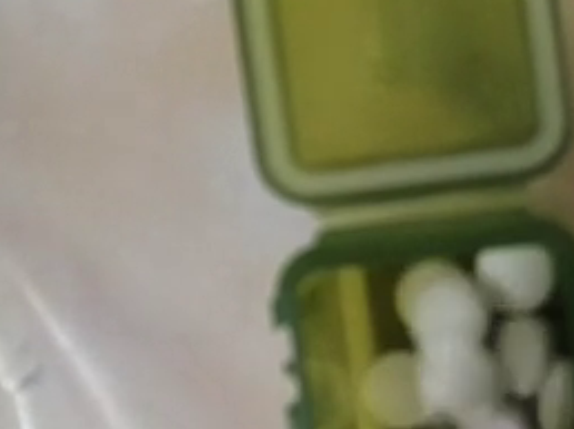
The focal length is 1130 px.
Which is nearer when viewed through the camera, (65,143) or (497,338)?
(497,338)

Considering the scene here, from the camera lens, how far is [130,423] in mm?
132

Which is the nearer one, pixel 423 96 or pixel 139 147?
pixel 423 96

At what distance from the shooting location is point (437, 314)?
0.307 ft

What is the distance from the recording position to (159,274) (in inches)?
5.08

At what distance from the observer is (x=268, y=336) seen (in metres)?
0.126

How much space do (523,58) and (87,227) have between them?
58 mm

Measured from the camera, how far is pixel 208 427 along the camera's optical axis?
0.424ft

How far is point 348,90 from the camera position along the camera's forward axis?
0.101 meters

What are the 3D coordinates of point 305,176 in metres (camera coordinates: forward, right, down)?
(0.102, 0.002, -0.003)

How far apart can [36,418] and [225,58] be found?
1.93 inches

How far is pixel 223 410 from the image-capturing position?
128 mm

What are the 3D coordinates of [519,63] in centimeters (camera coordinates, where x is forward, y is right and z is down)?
(9.6, 2.0, -1.3)

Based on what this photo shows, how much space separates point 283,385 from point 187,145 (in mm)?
29

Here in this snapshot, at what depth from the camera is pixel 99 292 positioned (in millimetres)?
131

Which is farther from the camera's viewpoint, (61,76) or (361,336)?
(61,76)

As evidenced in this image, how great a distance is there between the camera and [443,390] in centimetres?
9.3

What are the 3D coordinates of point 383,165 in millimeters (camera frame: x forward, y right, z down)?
(101, 9, -4)

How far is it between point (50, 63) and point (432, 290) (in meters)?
0.058
